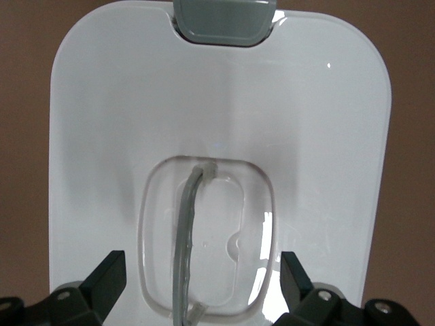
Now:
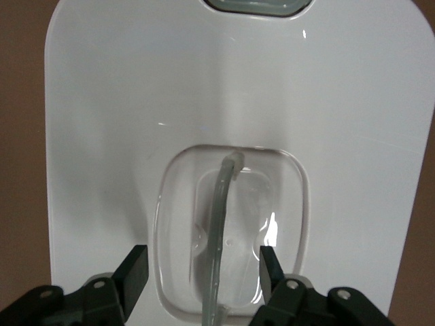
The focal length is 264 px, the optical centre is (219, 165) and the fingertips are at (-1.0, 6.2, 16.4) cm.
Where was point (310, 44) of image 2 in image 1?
[271, 69]
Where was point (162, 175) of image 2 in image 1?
[145, 183]
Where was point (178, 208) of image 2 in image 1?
[160, 212]
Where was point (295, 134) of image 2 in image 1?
[262, 147]
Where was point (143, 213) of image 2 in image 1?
[129, 216]
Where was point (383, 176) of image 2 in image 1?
[344, 186]
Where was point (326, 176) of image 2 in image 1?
[291, 185]
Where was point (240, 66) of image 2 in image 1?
[211, 88]
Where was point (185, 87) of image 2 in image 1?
[165, 107]
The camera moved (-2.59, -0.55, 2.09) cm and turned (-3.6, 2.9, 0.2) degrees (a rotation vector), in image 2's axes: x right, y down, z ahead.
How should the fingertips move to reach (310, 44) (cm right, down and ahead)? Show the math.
Match in image 1: (271, 69)
Lens distortion: small
Corrected for the turn = (271, 69) rotated by (3.6, -2.9, -0.2) degrees = (258, 51)
Parallax in x = 258 - 310 = -52 px
Pixels from centre = 258 - 219 = 39 px
Depth = (focal length * move right - pixels from centre * move ahead) / parallax = (264 * (-2.59) - 39 * 2.09) / (-52) = (-683.76 - 81.51) / (-52) = -765.27 / (-52) = 14.7 cm
Right of the camera = (x - centre x) * depth / focal length = (310 - 219) * 14.7 / 264 = 5.1 cm
Down from the camera = (y - centre y) * depth / focal length = (44 - 165) * 14.7 / 264 = -6.7 cm
From the fingertips = (right, down, depth) - fingertips = (5.1, -6.7, 14.7) - (-1.0, 6.2, 16.4) = (6.1, -12.9, -1.7) cm
Between the fingers? no
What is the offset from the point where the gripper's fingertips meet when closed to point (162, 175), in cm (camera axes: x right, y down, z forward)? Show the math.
Match in image 1: (145, 183)
Lens distortion: small
Corrected for the turn = (145, 183) rotated by (3.6, -2.9, -0.2) degrees = (131, 167)
Parallax in x = 131 - 162 = -31 px
Pixels from centre = 131 - 219 = -88 px
Depth = (focal length * move right - pixels from centre * move ahead) / parallax = (264 * (-2.59) - (-88) * 2.09) / (-31) = (-683.76 - (-183.92)) / (-31) = -499.84 / (-31) = 16.1 cm
Right of the camera = (x - centre x) * depth / focal length = (162 - 219) * 16.1 / 264 = -3.5 cm
Down from the camera = (y - centre y) * depth / focal length = (175 - 165) * 16.1 / 264 = 0.6 cm
From the fingertips = (right, down, depth) - fingertips = (-3.5, 0.6, 16.1) - (-1.0, 6.2, 16.4) = (-2.5, -5.6, -0.3) cm
Between the fingers? no
